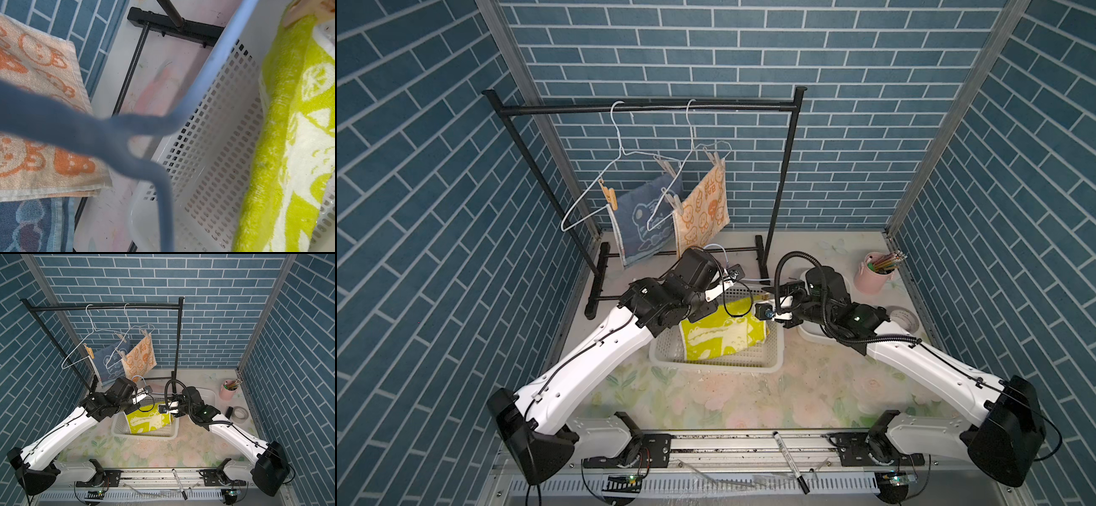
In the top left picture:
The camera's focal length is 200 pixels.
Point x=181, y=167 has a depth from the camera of 31.9 centimeters.
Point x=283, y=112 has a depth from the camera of 17.0 centimeters.
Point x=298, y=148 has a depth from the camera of 18.6 centimeters.
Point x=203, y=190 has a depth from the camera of 33.7 centimeters.
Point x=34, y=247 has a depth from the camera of 26.6 centimeters.
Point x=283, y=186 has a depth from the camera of 18.1 centimeters.
